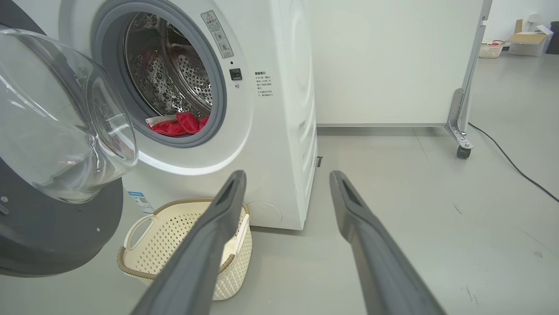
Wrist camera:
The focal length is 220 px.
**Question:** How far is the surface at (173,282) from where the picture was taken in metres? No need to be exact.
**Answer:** 0.06 metres

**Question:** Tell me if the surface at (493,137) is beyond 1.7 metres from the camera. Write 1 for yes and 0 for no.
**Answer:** 0

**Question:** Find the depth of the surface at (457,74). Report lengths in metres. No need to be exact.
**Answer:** 0.79 metres

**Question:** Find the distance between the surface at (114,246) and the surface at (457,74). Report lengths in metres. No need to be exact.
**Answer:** 1.35 metres

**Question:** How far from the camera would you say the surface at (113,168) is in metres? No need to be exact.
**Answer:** 0.33 metres

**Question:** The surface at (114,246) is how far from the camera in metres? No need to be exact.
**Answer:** 0.67 metres

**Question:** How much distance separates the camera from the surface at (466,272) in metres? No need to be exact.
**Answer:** 0.45 metres

